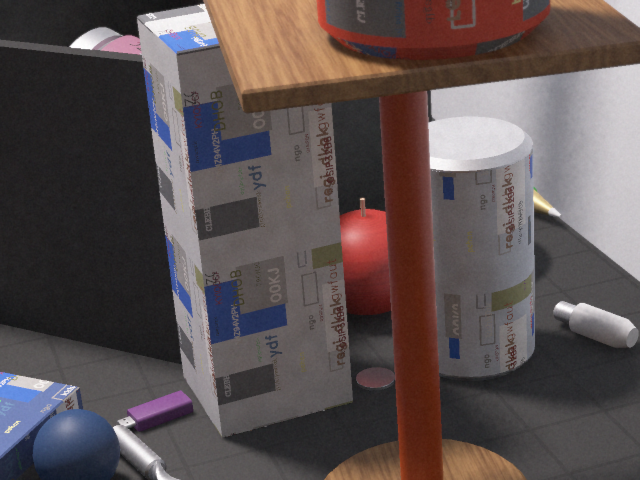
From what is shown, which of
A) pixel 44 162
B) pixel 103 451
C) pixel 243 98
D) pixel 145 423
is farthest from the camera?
pixel 44 162

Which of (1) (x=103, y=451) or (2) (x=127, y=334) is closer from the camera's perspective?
(1) (x=103, y=451)

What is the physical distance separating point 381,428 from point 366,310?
0.102 metres

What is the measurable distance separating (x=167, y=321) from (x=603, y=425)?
234mm

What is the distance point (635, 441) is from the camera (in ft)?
2.215

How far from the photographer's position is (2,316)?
0.825m

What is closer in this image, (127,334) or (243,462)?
(243,462)

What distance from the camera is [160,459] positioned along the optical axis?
2.203ft

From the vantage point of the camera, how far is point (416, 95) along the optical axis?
546 millimetres

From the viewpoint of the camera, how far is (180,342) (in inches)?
29.37

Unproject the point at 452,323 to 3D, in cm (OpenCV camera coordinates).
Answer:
(6.6, 4.2, 71.8)

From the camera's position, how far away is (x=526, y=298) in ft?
2.378

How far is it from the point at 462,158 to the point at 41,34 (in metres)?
0.341

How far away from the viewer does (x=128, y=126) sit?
2.363ft

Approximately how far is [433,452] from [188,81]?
0.192m

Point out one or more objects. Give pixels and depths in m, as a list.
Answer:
- coin [375,379]: 0.739 m
- plug [157,411]: 0.715 m

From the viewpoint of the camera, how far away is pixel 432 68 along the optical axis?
1.521 ft

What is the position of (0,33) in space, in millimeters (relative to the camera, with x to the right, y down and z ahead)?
(-194, -125, 871)
